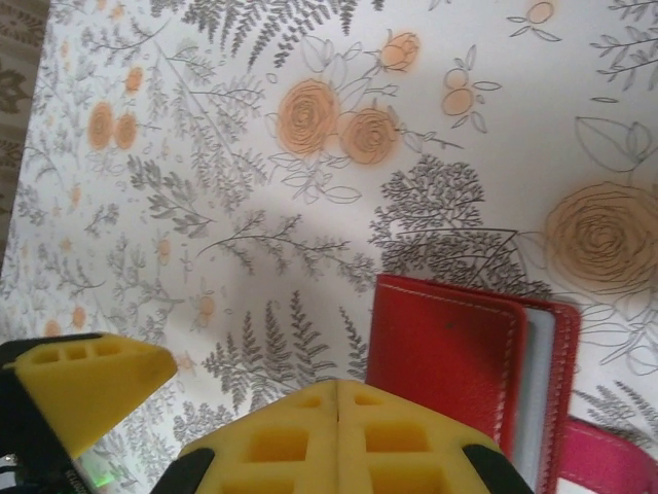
Operator: how far apart point (x=389, y=411) and point (x=241, y=77)
Measure in cm.
Robot: I get 22.2 centimeters.
Operator: Would you say point (x=368, y=189) sits under 44 centimeters away from the camera?
Robot: Yes.
Operator: Point (x=355, y=33) vs point (x=241, y=77): is the first one nearer the camera?
Robot: Yes.
Operator: depth of point (x=389, y=411)
Measure in cm.
Robot: 7.4 centimeters.
